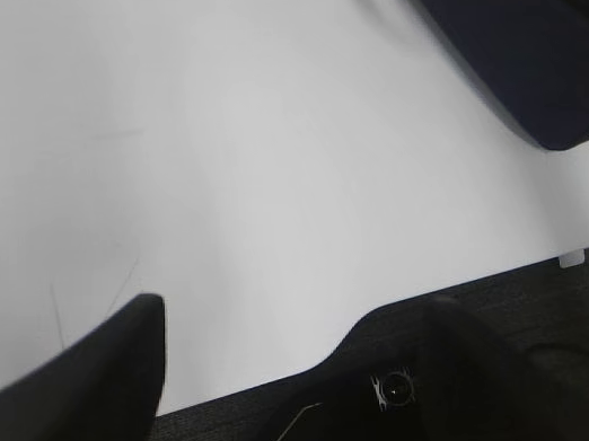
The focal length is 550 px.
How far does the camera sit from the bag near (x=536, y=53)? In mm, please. 366 millimetres
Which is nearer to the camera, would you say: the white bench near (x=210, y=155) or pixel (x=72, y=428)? Pixel (x=72, y=428)
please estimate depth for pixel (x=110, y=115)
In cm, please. 39.0 centimetres
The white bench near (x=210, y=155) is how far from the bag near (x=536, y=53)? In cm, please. 22.8 centimetres
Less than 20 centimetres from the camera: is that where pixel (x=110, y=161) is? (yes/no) No
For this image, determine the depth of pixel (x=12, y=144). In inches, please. 15.0 inches
